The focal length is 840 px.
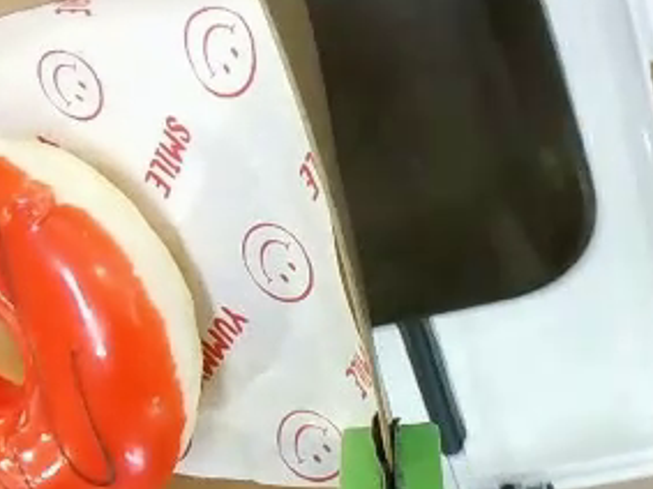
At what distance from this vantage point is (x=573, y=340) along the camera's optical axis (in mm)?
523

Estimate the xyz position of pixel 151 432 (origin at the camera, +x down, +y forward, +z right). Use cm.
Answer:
(3.8, 16.5, -3.6)

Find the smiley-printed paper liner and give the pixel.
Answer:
(250, 192)

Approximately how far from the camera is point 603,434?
1.788 ft

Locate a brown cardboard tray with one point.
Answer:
(273, 42)

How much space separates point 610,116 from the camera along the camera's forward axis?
45.8 centimetres

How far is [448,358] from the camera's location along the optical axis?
54.8cm

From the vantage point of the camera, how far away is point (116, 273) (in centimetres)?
15.9

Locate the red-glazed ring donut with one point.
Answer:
[31,330]

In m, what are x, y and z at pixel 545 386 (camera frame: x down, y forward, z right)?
(0.095, 0.542, 0.147)

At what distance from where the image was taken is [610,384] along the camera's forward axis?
53.1 cm

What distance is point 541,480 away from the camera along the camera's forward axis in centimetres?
55.4

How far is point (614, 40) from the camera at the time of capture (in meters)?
0.437
